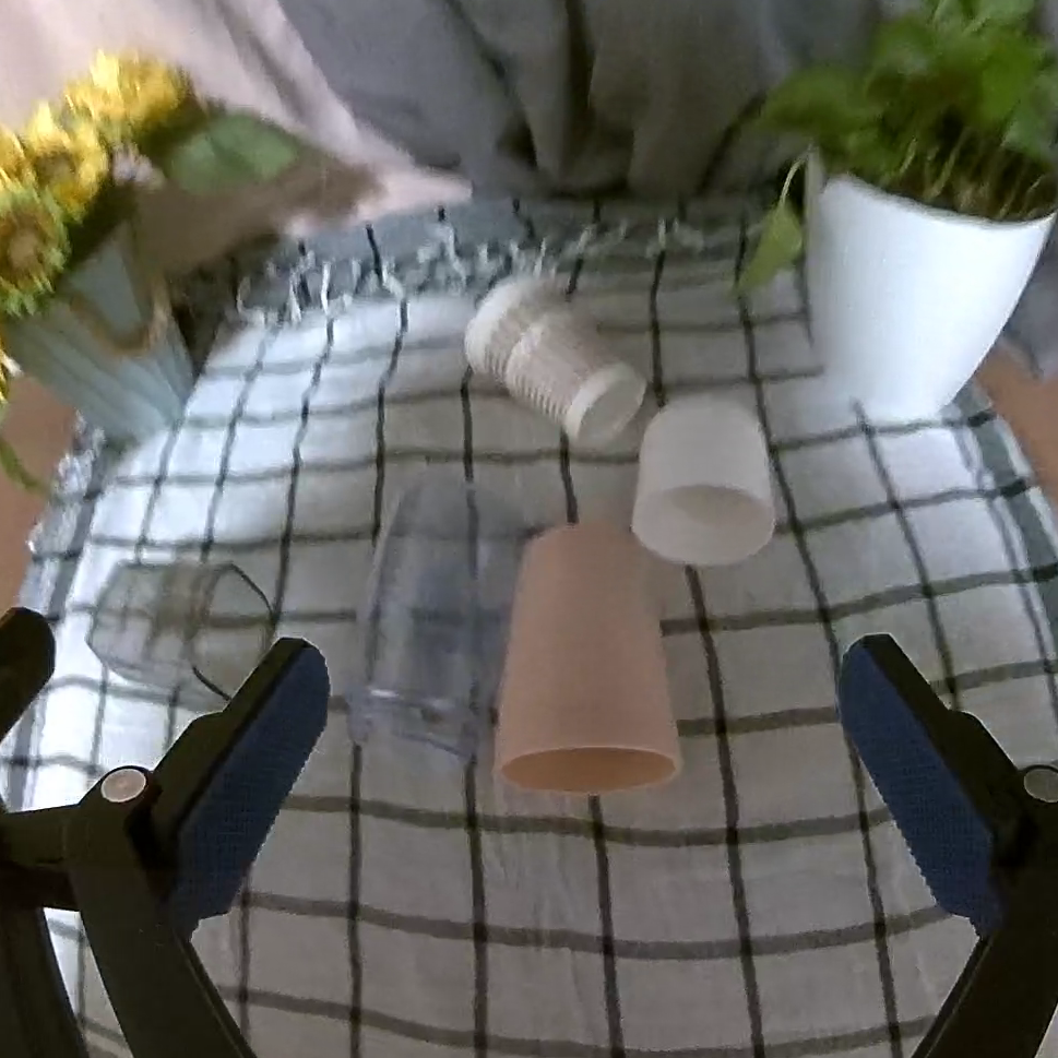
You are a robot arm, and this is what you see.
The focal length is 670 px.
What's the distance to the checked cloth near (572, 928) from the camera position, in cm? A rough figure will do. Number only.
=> 24
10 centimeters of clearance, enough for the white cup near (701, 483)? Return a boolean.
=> true
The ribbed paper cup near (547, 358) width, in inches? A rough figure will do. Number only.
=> 2
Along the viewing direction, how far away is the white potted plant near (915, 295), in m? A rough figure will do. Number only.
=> 0.30
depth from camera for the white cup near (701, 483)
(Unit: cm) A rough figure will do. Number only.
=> 29
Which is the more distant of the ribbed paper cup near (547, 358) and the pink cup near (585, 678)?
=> ribbed paper cup
